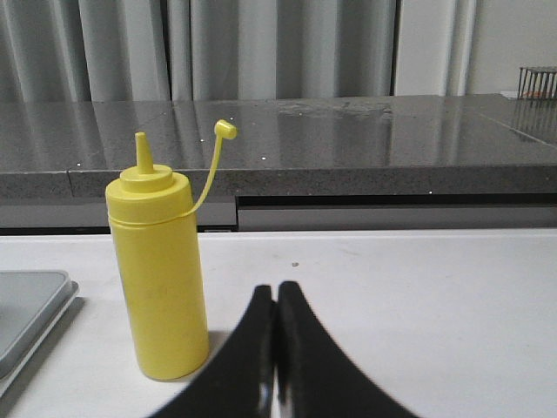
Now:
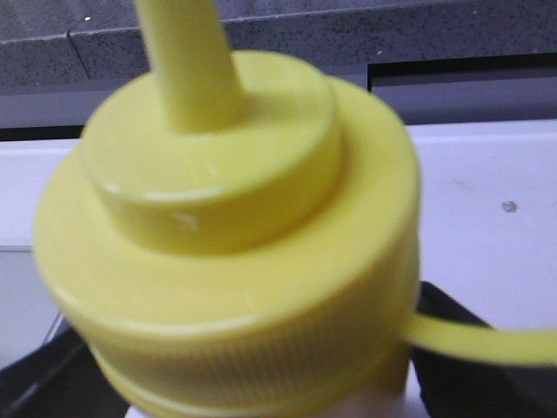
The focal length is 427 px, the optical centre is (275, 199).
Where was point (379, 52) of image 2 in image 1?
[237, 190]
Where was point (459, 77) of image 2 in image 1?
[282, 207]
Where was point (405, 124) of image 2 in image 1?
[257, 230]
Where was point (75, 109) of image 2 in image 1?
[56, 216]
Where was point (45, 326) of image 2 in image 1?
[47, 297]
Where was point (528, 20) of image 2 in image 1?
[304, 179]
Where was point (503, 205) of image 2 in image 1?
[292, 263]
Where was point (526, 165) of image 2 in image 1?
[309, 248]
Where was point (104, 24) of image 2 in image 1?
[89, 168]
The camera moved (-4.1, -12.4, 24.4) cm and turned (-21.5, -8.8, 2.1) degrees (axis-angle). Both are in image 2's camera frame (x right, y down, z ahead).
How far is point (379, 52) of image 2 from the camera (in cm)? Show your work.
Match in image 1: (237, 190)
Lens distortion: small
With the camera's turn undone = (237, 190) rotated by (21.5, 8.8, -2.1) degrees = (300, 21)
Disparity in x = 300 - 379 = -79 px
Pixels from centre = 300 - 275 = 25 px
Depth = (focal length * move right - pixels from centre * move ahead) / disparity = (427 * (-4.1) - 25 * 24.4) / (-79) = (-1750.7 - 610) / (-79) = -2360.7 / (-79) = 29.9 cm
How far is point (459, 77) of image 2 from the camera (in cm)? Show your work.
Match in image 1: (282, 207)
Lens distortion: small
With the camera's turn undone = (282, 207) rotated by (21.5, 8.8, -2.1) degrees = (349, 37)
Disparity in x = 349 - 459 = -110 px
Pixels from centre = 349 - 275 = 74 px
Depth = (focal length * move right - pixels from centre * move ahead) / disparity = (427 * (-4.1) - 74 * 24.4) / (-110) = (-1750.7 - 1805.6) / (-110) = -3556.3 / (-110) = 32.3 cm
